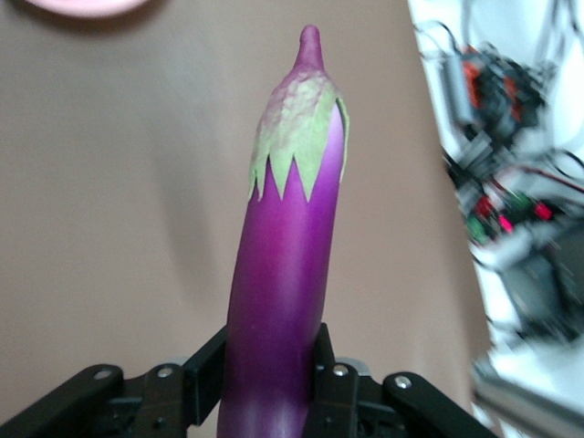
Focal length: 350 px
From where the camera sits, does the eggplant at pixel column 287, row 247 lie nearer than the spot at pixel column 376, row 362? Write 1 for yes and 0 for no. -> 1
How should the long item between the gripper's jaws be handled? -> Grip its sides gently but securely.
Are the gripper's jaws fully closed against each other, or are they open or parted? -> Parted, around an object.
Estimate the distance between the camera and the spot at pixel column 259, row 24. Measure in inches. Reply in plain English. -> The z-distance from the camera to the spot at pixel column 259, row 24 is 16.9 inches.
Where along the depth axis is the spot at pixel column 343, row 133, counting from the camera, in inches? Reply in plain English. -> From the lens, the spot at pixel column 343, row 133 is about 5.5 inches away.
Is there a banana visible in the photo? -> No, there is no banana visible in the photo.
